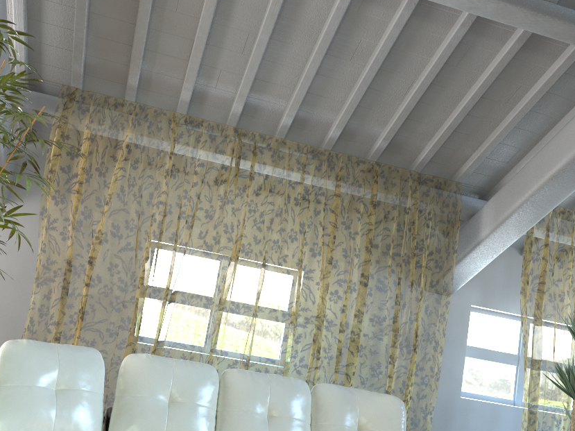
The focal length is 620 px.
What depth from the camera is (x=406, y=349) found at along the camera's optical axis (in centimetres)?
1024

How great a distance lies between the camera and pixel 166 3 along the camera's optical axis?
426 centimetres

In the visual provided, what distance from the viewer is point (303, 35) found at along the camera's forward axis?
14.6 ft

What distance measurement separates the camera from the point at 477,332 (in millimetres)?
6546

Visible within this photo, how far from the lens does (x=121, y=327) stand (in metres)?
10.3

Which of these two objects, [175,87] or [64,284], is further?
[64,284]

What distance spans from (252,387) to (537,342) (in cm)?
2050

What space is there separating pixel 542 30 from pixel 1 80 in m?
3.34

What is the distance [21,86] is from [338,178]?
40.6ft

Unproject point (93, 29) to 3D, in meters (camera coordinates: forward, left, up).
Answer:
(4.45, 1.42, 1.37)

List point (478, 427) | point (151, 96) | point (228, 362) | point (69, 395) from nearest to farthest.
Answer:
point (69, 395), point (151, 96), point (478, 427), point (228, 362)

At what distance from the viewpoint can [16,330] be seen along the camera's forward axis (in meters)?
5.20

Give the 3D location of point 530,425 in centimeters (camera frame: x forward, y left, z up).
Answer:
(1490, -576, -497)

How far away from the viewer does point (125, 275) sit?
10318 mm

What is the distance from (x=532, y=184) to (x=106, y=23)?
348 centimetres

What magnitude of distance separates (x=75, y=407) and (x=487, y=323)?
500cm

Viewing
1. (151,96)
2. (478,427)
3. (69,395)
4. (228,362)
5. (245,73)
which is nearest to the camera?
(69,395)

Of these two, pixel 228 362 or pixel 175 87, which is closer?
pixel 175 87

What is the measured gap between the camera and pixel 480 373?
649cm

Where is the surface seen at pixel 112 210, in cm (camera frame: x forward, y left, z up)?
(1067, 308, 9)

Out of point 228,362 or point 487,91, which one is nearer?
point 487,91

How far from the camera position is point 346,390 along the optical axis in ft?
10.4

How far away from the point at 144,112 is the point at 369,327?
553cm
